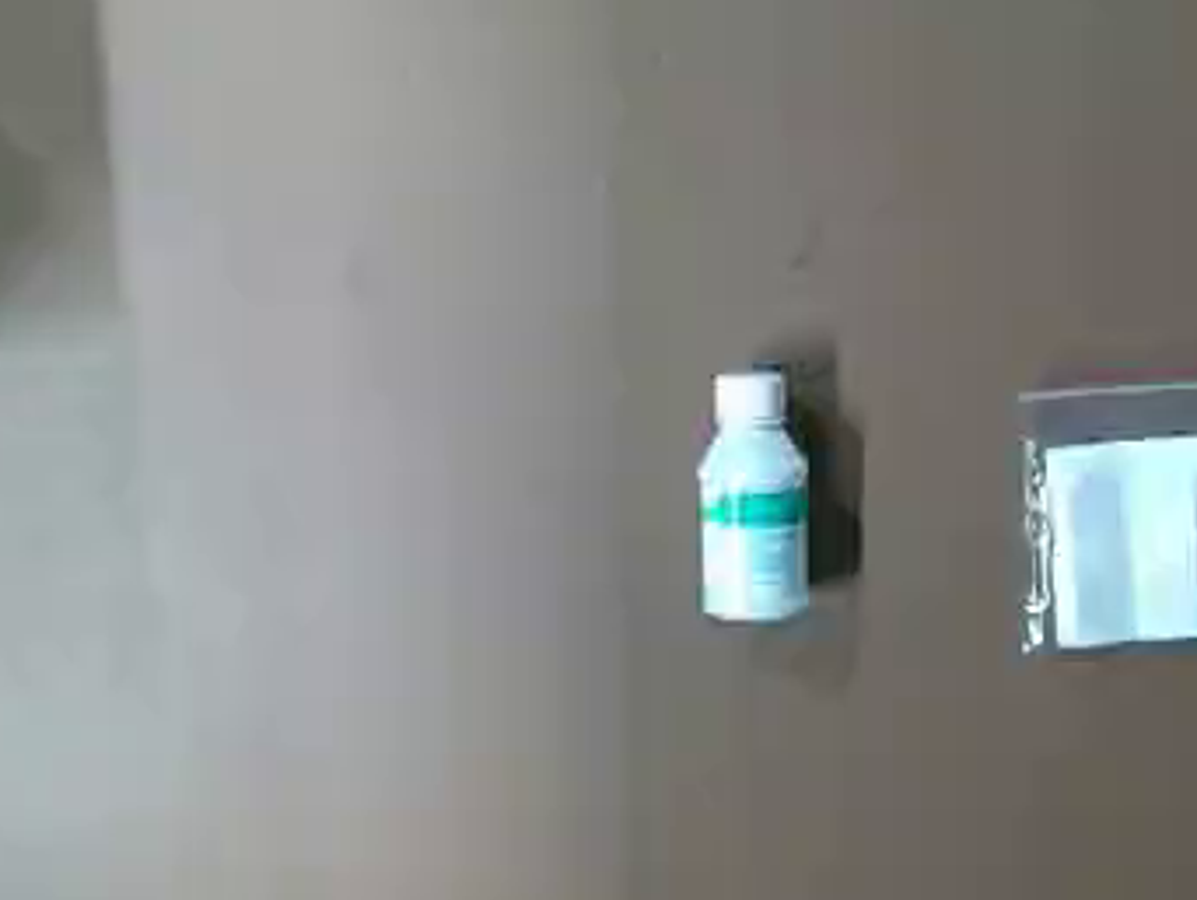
| the disinfectant bottle real-world length | 0.102 metres |
| estimated depth of the lid at column 754, row 393 | 0.553 metres |
| range to the disinfectant bottle | 0.549 metres |
| breadth of the disinfectant bottle | 0.043 metres |
